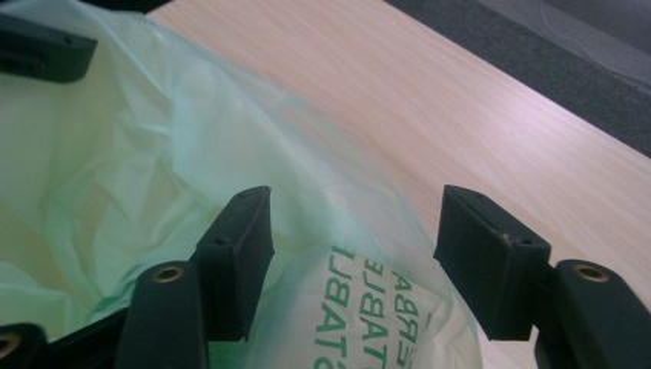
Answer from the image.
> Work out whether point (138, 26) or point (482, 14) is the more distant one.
Point (482, 14), I'd say.
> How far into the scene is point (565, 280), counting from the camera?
Around 2.4 inches.
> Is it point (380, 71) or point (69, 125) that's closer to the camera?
Should be point (69, 125).
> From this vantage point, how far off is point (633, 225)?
The camera is 10.1 inches from point (633, 225).
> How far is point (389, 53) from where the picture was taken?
Approximately 13.6 inches.
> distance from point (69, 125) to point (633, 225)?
That's roughly 15.1 inches.
